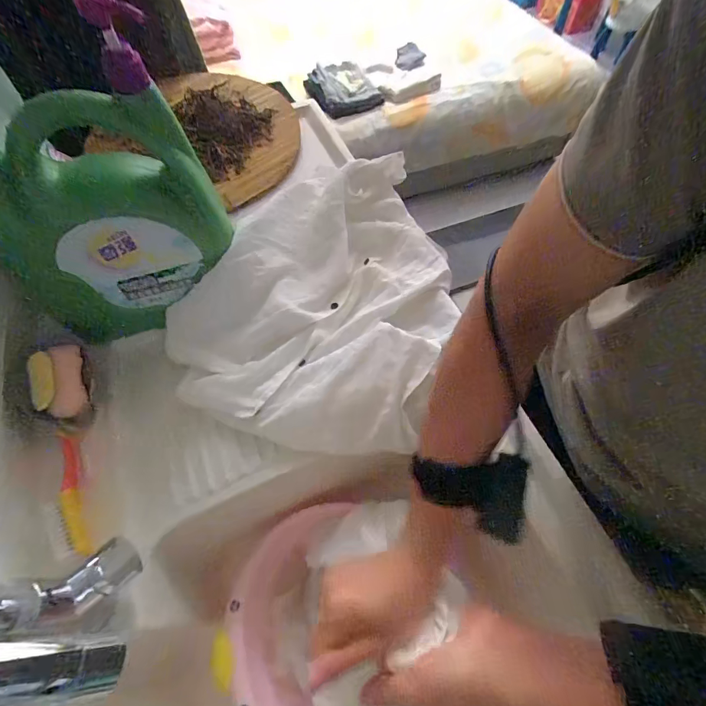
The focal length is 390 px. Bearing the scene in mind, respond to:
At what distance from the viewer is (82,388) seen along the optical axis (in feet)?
1.594

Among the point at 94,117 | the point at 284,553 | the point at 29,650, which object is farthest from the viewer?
the point at 284,553

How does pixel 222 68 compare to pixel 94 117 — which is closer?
pixel 94 117

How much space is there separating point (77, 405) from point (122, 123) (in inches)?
12.85

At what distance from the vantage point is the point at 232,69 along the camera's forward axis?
2.250m

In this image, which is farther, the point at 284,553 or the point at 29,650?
the point at 284,553

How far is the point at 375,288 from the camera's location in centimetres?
53.7

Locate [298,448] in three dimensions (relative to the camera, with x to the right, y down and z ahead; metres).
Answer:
(-0.064, 0.113, 0.460)

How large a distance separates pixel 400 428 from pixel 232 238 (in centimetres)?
32.2

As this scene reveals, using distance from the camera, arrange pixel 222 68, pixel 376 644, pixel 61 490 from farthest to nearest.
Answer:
pixel 222 68 > pixel 61 490 > pixel 376 644

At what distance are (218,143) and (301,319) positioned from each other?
379 millimetres

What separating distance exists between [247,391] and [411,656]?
1.038ft

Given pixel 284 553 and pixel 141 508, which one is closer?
pixel 141 508

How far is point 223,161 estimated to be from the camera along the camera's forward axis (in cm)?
67.4

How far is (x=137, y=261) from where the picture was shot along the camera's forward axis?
0.448m

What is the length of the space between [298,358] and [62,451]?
0.294m

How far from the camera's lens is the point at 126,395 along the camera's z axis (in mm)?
493

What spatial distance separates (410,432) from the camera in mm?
459

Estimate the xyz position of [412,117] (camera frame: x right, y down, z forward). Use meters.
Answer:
(0.261, -1.028, 1.690)

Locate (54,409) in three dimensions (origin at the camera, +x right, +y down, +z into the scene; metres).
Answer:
(-0.360, 0.069, 0.467)

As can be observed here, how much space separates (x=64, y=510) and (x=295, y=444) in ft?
0.844

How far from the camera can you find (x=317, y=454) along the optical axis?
0.462 metres

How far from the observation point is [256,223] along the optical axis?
1.763ft
